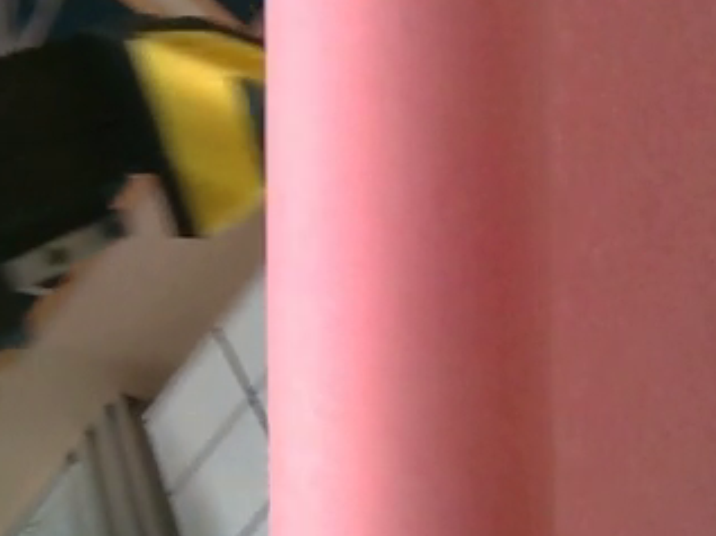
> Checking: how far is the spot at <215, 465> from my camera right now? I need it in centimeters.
64.9 centimeters
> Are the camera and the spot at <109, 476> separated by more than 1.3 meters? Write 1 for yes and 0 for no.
0
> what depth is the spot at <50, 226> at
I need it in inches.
9.8 inches
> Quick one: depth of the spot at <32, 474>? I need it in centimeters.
82.0 centimeters
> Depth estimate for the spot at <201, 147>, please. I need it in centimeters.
24.1 centimeters
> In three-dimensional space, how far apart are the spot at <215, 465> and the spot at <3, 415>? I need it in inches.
9.8 inches
